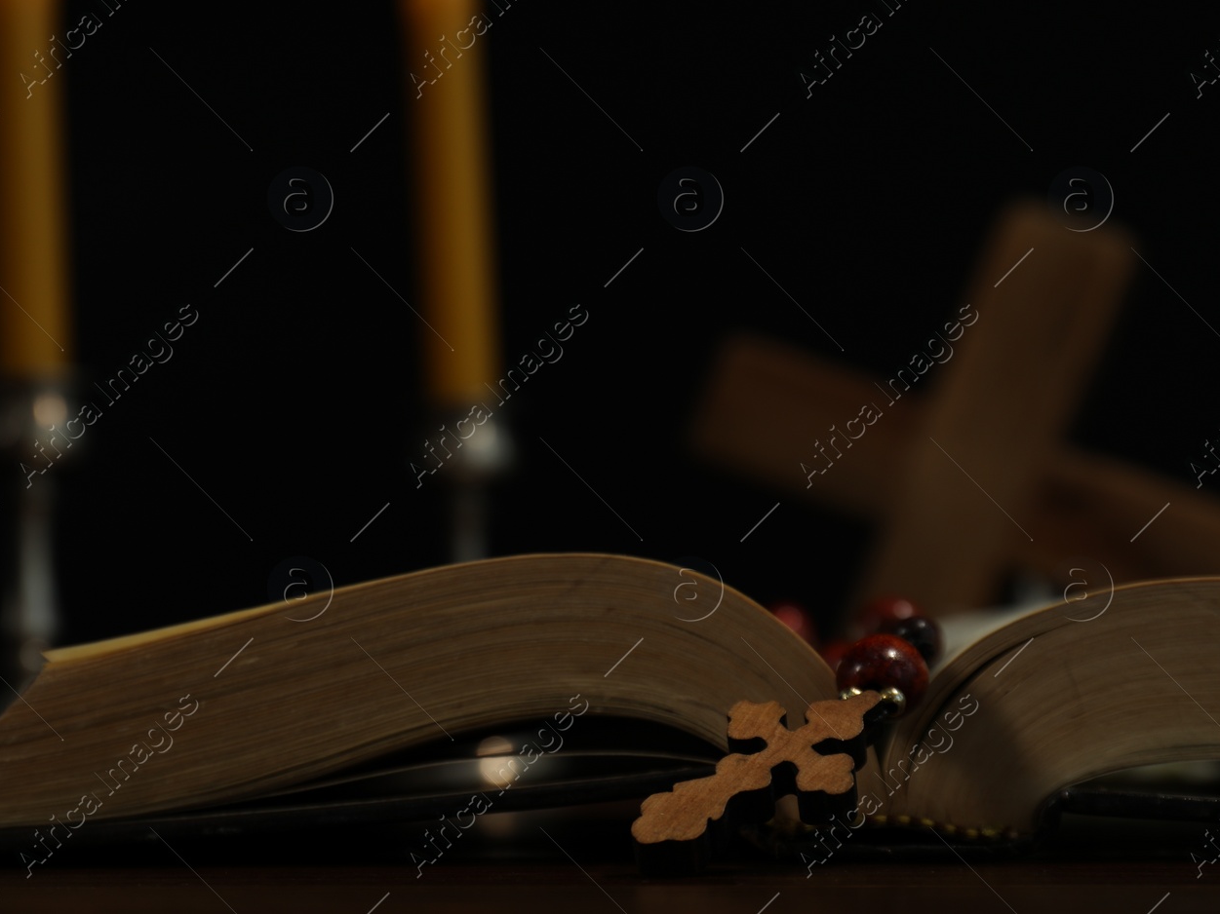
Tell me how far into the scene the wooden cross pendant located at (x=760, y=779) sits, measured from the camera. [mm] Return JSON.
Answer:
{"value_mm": 318}
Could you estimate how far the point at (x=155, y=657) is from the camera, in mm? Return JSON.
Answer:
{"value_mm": 340}
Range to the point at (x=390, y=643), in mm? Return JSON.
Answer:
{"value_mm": 336}
